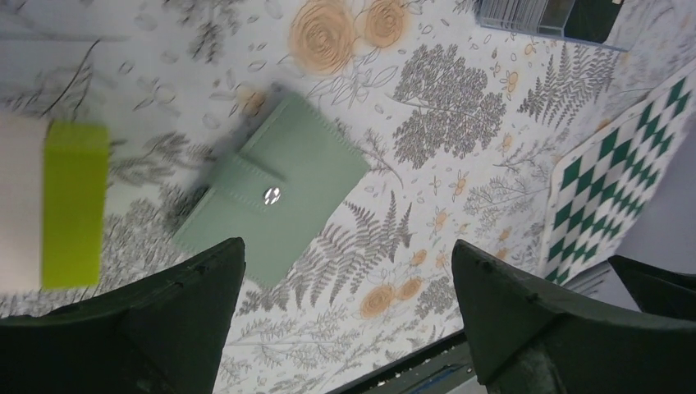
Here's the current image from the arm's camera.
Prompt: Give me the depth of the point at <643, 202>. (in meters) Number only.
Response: 0.659

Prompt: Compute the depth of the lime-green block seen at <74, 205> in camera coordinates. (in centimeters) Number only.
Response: 13.4

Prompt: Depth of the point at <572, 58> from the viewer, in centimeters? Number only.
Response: 31.9

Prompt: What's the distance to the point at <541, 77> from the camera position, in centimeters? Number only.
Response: 30.7

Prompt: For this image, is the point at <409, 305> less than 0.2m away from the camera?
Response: no

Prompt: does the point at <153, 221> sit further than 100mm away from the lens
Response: yes

